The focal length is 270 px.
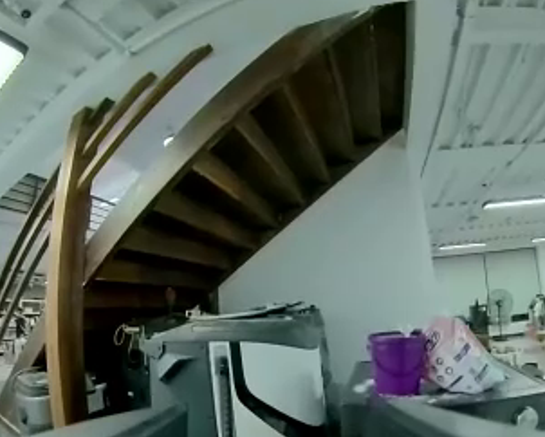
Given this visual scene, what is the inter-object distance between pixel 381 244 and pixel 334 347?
89.7 centimetres

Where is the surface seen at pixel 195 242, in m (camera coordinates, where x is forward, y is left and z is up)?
(1.882, 0.543, -0.164)

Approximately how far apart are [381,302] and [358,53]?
1.680m

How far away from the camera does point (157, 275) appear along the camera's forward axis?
1.761 metres

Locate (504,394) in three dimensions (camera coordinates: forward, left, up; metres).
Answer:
(0.461, -0.591, -0.414)

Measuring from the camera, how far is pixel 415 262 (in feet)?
6.451

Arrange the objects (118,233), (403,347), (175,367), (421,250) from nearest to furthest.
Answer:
(403,347), (175,367), (118,233), (421,250)

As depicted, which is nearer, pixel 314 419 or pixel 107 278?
pixel 314 419

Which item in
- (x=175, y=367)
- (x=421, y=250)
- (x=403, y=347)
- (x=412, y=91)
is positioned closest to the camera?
(x=403, y=347)

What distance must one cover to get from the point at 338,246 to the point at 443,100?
4.225 ft

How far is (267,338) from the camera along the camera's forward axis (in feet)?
2.792

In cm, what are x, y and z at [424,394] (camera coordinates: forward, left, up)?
(57.6, -42.0, -46.2)

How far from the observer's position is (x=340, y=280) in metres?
2.045

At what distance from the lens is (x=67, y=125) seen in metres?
1.642

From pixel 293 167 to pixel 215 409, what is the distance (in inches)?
62.09

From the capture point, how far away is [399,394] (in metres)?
0.598

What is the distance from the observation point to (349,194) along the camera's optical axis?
218.6cm

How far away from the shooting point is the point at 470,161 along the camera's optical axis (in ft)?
8.970

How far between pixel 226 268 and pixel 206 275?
20.2 cm

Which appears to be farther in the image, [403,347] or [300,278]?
[300,278]

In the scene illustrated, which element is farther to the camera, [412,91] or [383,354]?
[412,91]

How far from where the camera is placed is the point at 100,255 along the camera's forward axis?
1266 millimetres

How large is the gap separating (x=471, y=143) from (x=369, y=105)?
1.534m
